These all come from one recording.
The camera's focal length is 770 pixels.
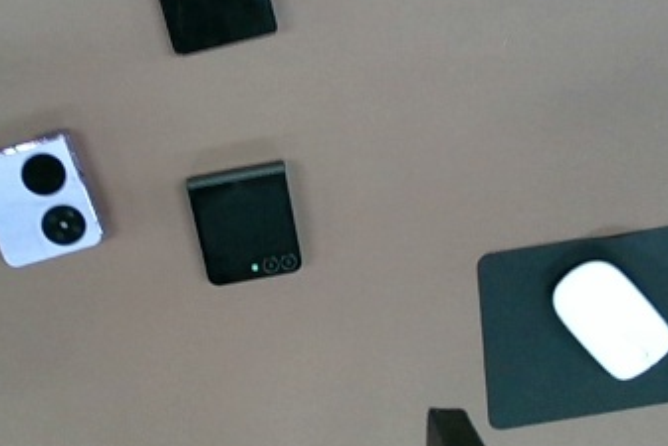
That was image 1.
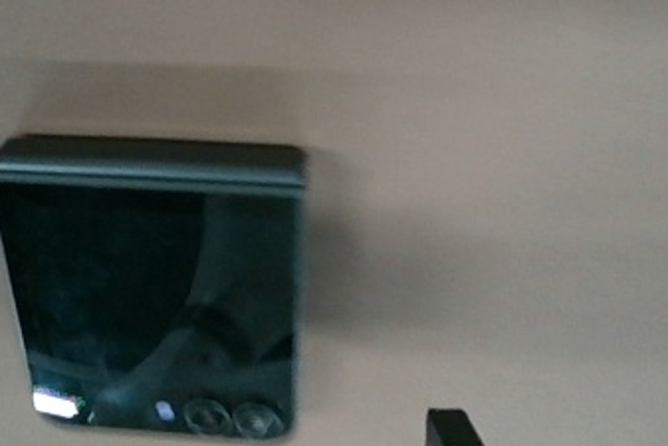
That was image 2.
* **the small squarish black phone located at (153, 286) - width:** 6.7 centimetres
